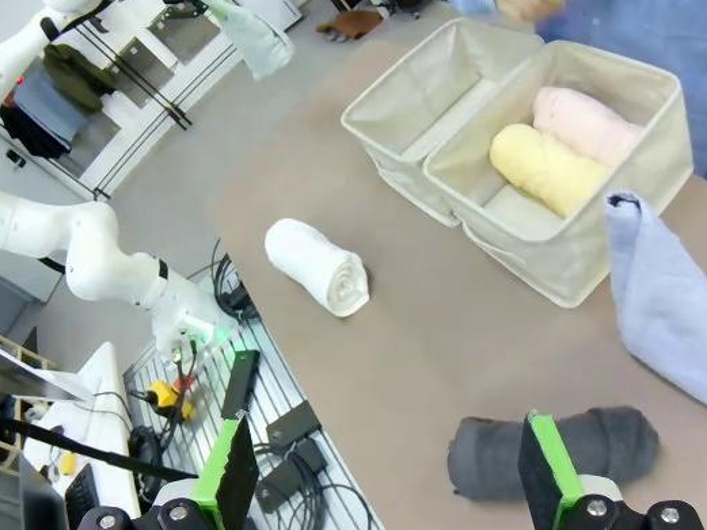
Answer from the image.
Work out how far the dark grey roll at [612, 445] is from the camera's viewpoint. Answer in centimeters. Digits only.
37.8
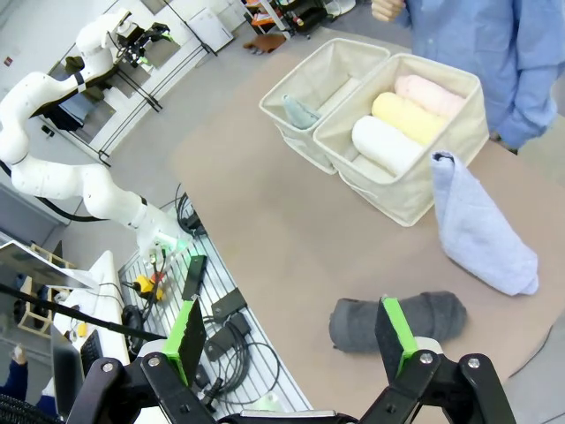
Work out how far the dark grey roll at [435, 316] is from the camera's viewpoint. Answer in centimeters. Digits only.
39.8
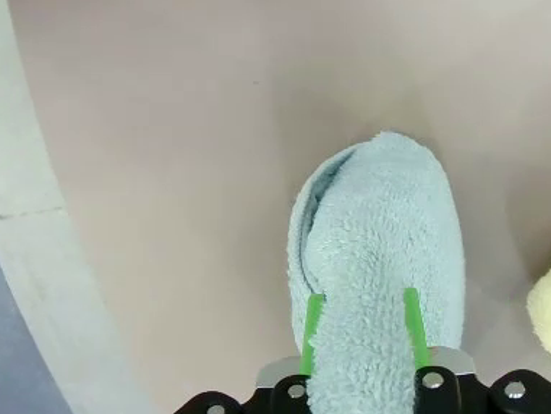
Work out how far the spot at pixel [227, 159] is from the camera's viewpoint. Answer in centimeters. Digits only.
29.4
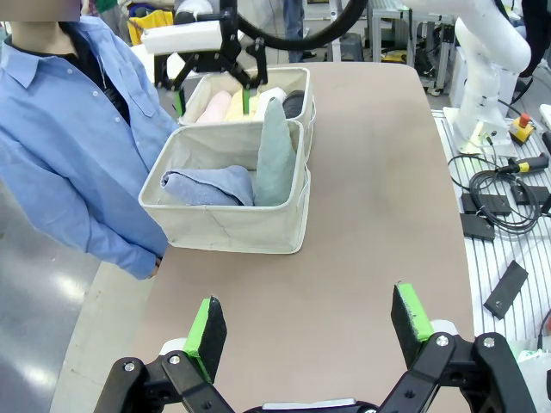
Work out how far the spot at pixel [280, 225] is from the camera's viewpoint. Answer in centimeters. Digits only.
49.9
